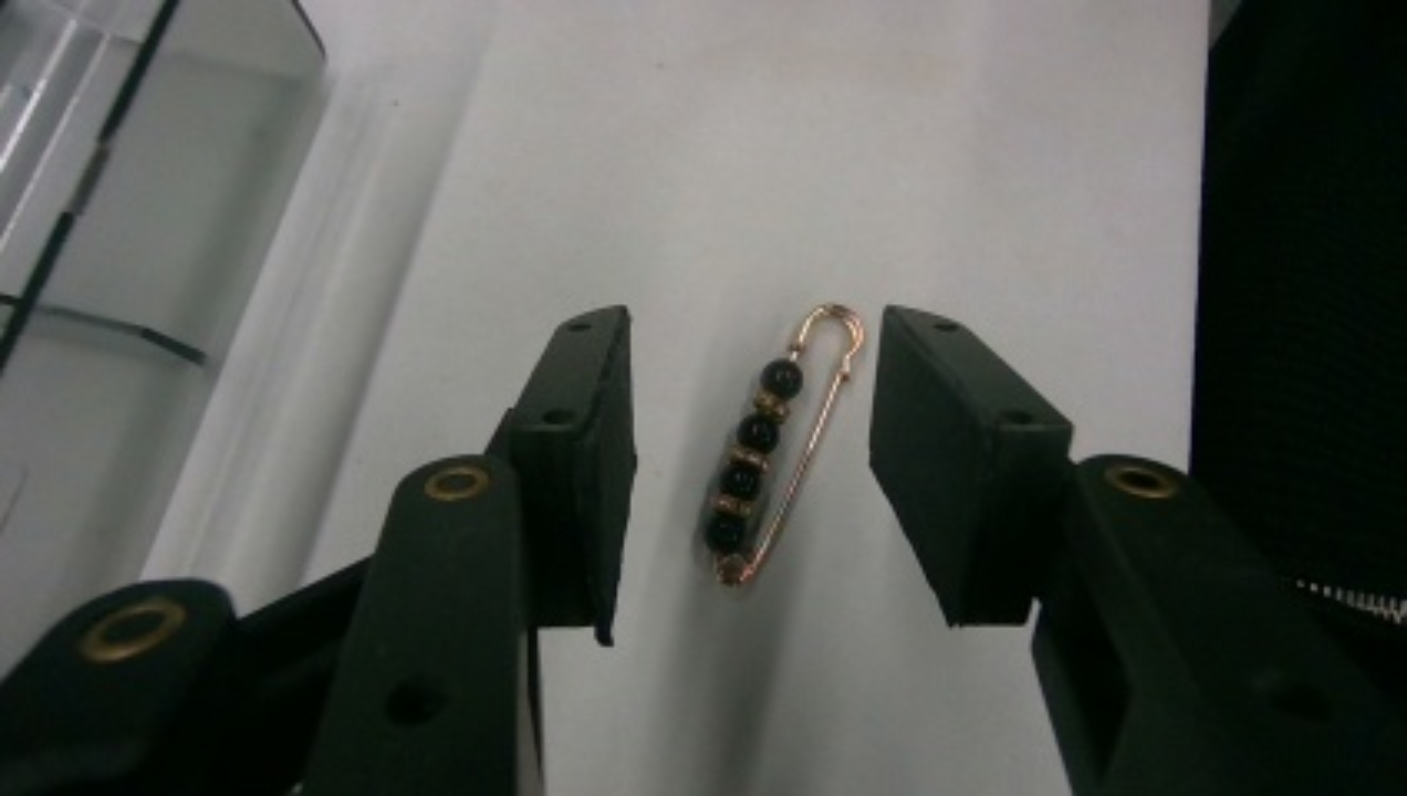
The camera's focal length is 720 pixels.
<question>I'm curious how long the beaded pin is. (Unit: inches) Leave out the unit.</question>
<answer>2.2</answer>
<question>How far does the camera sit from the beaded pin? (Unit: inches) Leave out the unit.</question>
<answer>5.0</answer>
